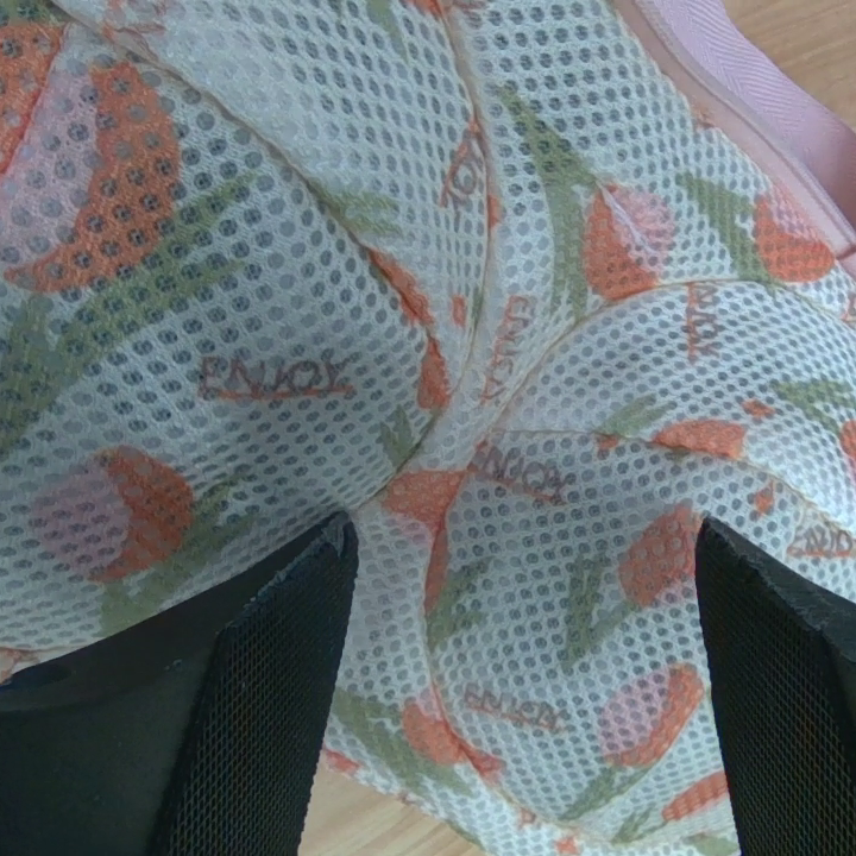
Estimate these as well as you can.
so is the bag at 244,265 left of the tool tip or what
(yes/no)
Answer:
Yes
